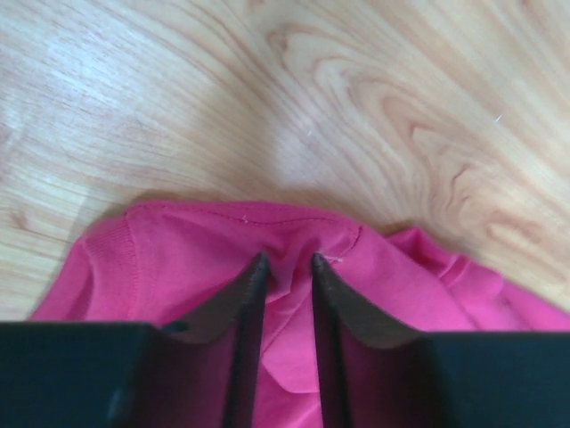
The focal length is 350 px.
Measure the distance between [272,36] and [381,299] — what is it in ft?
0.399

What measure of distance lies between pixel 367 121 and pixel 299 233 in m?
0.058

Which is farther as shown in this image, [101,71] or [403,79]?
[403,79]

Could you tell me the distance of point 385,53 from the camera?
0.469 ft

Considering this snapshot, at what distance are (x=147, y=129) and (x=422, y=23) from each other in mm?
119

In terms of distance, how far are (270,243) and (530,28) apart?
0.489 ft

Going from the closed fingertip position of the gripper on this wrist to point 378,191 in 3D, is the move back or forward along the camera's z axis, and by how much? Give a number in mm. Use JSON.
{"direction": "forward", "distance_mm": 25}

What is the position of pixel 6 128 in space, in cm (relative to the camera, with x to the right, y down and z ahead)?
(-10.3, -3.2, 12.5)

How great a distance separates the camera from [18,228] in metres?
0.142

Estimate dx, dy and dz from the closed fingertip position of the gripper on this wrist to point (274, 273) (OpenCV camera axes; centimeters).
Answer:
(-0.6, 0.4, 0.0)

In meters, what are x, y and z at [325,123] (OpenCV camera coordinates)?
(0.015, -0.040, 0.151)

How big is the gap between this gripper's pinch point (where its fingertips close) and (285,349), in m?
0.043

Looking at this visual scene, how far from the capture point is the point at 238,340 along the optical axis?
0.073 meters

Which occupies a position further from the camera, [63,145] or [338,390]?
[63,145]

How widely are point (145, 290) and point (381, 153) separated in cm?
12.1

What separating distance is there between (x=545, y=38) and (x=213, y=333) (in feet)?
0.619

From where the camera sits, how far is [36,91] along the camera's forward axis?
0.399ft

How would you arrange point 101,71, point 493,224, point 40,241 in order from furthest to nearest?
point 493,224 → point 40,241 → point 101,71

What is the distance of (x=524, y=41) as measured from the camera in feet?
0.506

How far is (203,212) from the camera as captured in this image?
145 millimetres

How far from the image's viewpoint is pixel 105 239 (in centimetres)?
13.5

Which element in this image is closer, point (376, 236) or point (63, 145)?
point (63, 145)

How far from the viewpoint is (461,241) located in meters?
0.202

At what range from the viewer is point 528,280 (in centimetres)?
23.4

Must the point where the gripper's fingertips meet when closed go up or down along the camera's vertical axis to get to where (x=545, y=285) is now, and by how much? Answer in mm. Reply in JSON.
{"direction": "down", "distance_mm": 28}

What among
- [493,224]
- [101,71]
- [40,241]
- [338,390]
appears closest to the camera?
[338,390]

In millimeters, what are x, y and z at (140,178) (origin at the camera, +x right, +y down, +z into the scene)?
(-63, -16, 144)
